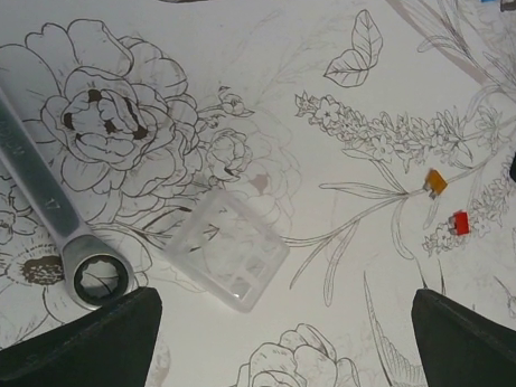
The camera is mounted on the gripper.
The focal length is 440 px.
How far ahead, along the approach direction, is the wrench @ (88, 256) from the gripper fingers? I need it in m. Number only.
0.053
